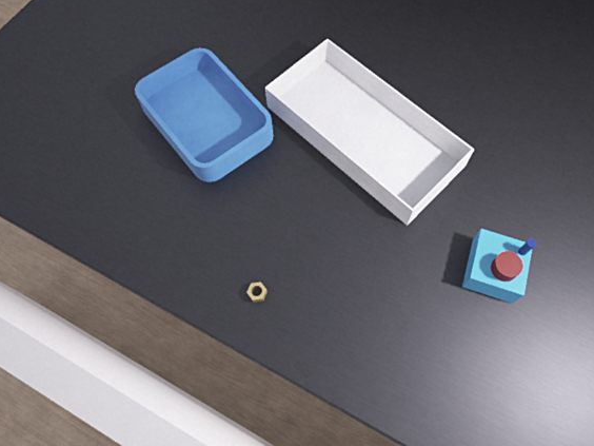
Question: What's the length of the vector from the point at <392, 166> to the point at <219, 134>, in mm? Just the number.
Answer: 304

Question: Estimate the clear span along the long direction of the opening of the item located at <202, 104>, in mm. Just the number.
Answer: 206

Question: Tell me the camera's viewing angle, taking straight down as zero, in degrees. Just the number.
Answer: 23

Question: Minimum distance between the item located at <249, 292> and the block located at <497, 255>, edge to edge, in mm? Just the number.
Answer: 299

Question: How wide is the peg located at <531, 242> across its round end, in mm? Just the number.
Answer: 13

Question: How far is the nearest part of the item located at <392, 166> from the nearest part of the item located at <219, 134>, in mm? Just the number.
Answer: 24

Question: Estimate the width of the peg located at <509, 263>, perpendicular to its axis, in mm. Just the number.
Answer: 39

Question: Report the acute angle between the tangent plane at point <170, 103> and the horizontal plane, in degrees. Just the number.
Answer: 0

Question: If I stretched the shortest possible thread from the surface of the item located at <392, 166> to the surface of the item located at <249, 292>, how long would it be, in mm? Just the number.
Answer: 233

